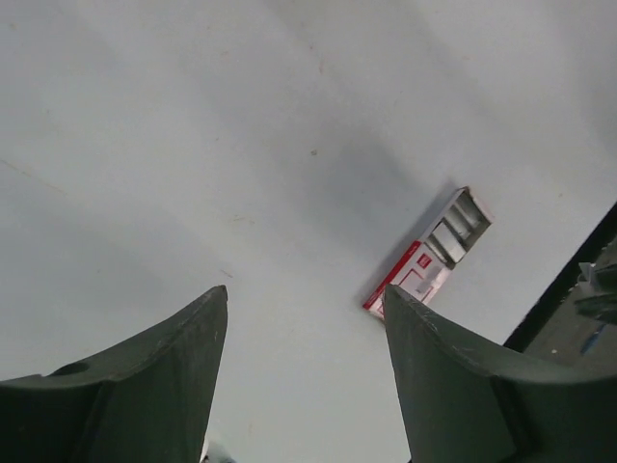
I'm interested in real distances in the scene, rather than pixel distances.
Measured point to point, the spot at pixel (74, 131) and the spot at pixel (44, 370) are 6 inches apart.
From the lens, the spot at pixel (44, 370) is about 9 inches away.
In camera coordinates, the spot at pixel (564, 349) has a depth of 14 inches.
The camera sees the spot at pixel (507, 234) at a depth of 13 inches.
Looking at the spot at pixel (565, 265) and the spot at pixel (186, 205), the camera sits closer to the spot at pixel (186, 205).
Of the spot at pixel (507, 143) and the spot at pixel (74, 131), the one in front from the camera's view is the spot at pixel (74, 131).
